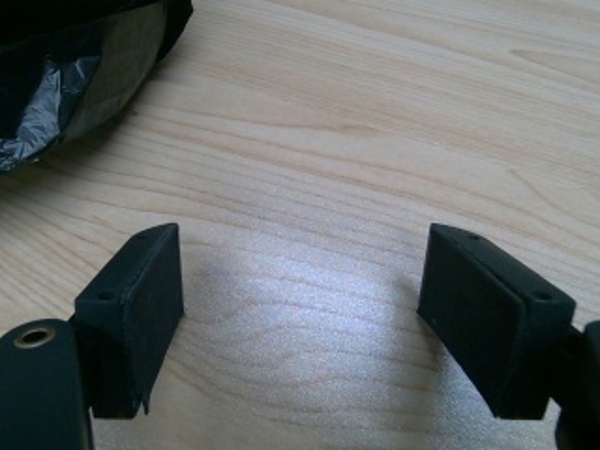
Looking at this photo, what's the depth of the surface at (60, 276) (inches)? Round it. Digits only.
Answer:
4
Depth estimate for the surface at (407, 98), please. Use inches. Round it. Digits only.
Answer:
6
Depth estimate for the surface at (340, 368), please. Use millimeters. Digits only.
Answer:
105
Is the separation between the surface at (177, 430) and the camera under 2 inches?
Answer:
no
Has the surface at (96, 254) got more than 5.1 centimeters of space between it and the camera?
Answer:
yes
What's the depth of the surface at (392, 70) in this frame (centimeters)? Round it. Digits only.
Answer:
16
